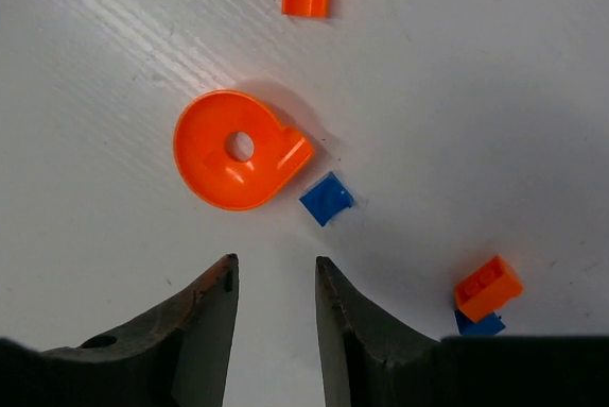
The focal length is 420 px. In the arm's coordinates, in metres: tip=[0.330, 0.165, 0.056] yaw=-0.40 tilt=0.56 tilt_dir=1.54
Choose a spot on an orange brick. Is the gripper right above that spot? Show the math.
Orange brick: at (488, 287)
Going straight down, the gripper lands at: (298, 224)
Offset right in the image: about 0.079 m
Offset up in the image: about -0.014 m
Image right, in the arm's axes = (cos(yaw), sin(yaw)) = (cos(-0.40), sin(-0.40)) = (0.921, -0.389)
Image up, in the arm's axes = (-sin(yaw), cos(yaw)) = (0.389, 0.921)
Move = offset right * image right + offset up * image up = 0.079 * (0.921, -0.389) + (-0.014) * (0.389, 0.921) = (0.067, -0.044) m
Target = tip + move = (0.330, 0.165) + (0.067, -0.044) = (0.397, 0.121) m
Distance to move = sqrt(0.067^2 + (-0.044)^2) = 0.080 m
Lined up (within 0.02 m)? 0.080 >= 0.02, so no
